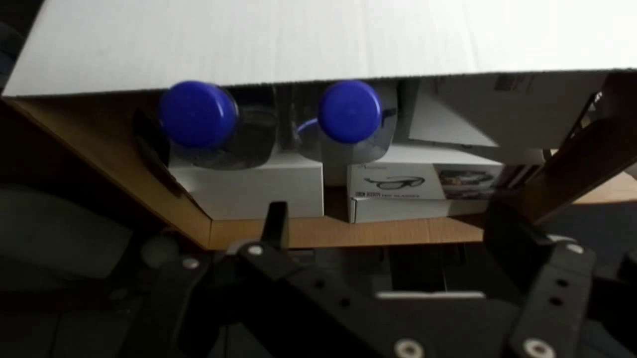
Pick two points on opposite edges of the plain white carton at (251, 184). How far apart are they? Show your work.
Physical size ~ 14.0 cm
Edges: (182, 186), (322, 182)
Size in pixels = sqrt((322 - 182)**2 + (186 - 182)**2) = 140 px
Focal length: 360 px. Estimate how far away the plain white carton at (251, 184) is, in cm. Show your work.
Distance = focal length * physical size / size in pixels = 360 * 14.0 / 140 = 36.0 cm
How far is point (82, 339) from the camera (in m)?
3.197
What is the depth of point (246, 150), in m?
0.202
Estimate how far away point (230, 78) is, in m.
0.178
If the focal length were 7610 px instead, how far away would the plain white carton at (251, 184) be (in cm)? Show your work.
Distance = focal length * physical size / size in pixels = 7610 * 14.0 / 140 = 761.0 cm
